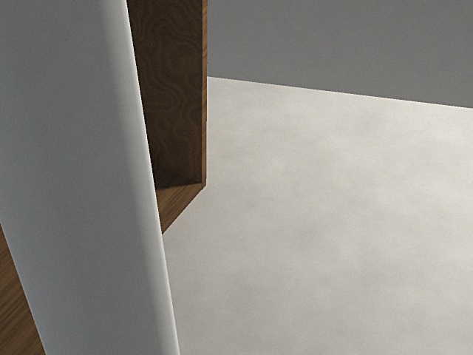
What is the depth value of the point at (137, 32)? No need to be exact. 97 cm
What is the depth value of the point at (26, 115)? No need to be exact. 26 cm
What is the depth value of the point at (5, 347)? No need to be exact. 86 cm
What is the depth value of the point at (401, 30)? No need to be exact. 271 cm
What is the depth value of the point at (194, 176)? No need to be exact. 104 cm
